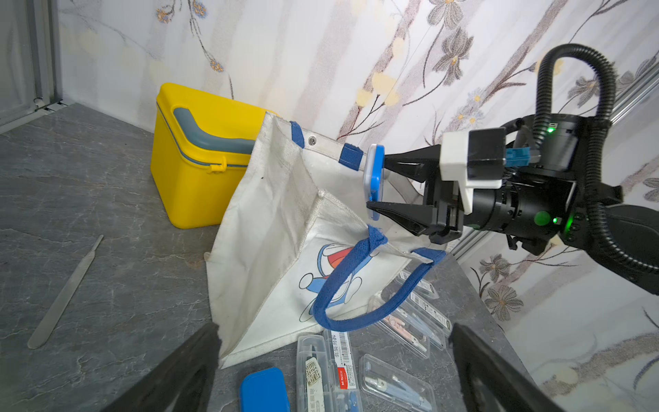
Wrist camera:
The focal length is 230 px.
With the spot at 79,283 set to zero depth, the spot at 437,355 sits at 20.6 cm.
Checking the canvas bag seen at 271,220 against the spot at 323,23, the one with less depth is the canvas bag seen at 271,220.
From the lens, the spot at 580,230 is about 21.9 cm away.
